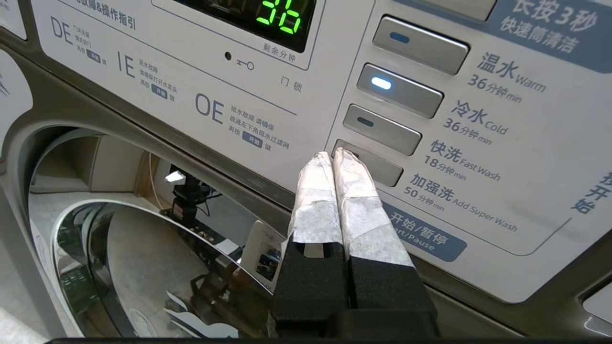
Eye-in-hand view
Prompt: distance camera the white control panel at pixel 287,95
No need to be exact.
Response: 12 cm from the camera.

Prompt: Depth ordering question: the green display at pixel 278,18 in front of the point at 25,86 relative to the camera? Reply YES or NO.
Response: YES.

Prompt: Is the point at 571,36 more in the foreground than the point at 469,149? Reply YES or NO.
Response: YES.

